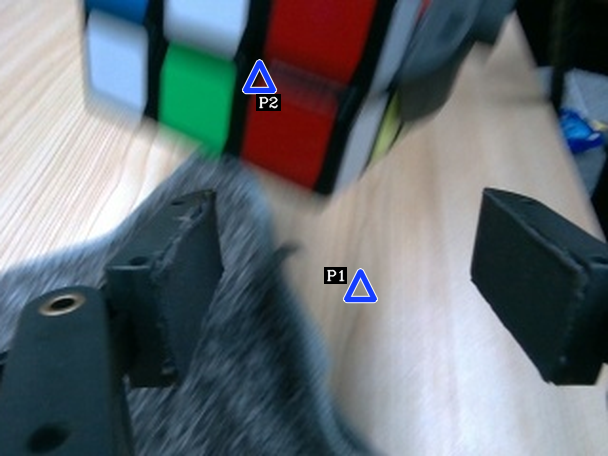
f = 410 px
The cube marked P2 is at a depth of 6.5 cm.
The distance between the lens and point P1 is 18.8 cm.
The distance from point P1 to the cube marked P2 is 13.7 cm.
